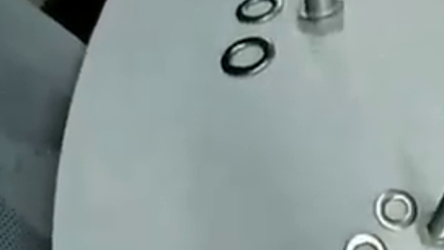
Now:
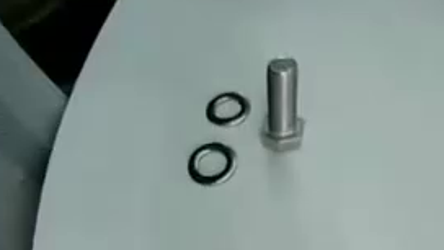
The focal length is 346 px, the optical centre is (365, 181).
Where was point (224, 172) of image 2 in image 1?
[261, 60]
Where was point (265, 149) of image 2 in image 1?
[303, 34]
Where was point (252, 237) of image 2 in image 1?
[299, 118]
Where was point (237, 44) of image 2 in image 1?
out of view
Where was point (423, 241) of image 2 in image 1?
out of view
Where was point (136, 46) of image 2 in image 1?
out of view
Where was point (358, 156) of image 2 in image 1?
[406, 30]
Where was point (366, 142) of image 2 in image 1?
[412, 19]
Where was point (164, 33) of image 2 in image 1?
out of view
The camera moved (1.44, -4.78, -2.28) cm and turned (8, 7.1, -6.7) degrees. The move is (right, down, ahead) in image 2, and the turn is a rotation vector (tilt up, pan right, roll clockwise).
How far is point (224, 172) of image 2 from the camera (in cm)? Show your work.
Match in image 1: (261, 60)
Lens distortion: too large to triangulate
Depth ≈ 21.7 cm
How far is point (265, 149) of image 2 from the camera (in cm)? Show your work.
Match in image 1: (303, 34)
Lens distortion: too large to triangulate
Depth ≈ 23.6 cm
